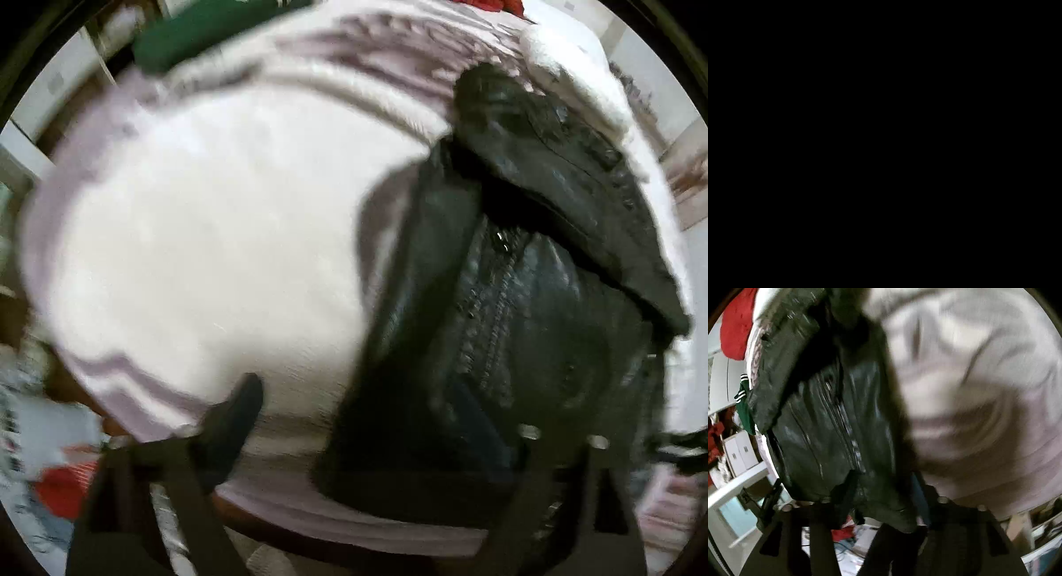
- Measure how far pixel 403,335 and the black leather jacket near 531,275 are from each other.
a: 6.4 cm b: 12.2 cm
- b
- Measure how far pixel 211,282 and pixel 539,279 are from each other.
a: 13.0 cm b: 93.3 cm c: 48.4 cm d: 25.1 cm
- d
- Measure how far pixel 465,314 and pixel 509,400 are from each other.
a: 4.0 cm b: 7.1 cm c: 12.4 cm
- b
- Measure how far pixel 428,77 and pixel 392,329 are from each other.
a: 10.8 cm b: 18.0 cm c: 29.8 cm
- c
- Depth to pixel 403,335, please.
a: 15.5 cm b: 23.8 cm
- a
- Find the distance between the black leather jacket near 531,275 and the camera.
a: 18.2 cm b: 80.8 cm c: 38.3 cm
- a
